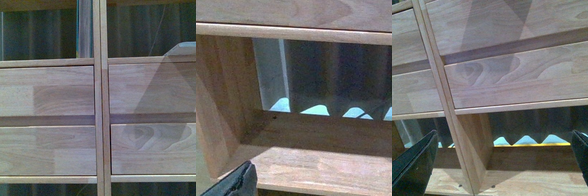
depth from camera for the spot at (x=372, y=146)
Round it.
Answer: 73 cm
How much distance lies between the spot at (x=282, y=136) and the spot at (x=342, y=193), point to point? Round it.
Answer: 27 cm
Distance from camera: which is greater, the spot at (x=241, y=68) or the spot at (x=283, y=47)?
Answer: the spot at (x=283, y=47)
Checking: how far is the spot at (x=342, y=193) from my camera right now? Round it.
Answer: 60 cm
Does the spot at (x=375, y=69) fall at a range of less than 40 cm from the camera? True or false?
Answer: false
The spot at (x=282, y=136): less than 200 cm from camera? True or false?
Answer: true
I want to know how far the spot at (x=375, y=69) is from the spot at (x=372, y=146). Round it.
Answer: 23 cm
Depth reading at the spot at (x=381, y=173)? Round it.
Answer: 64 cm
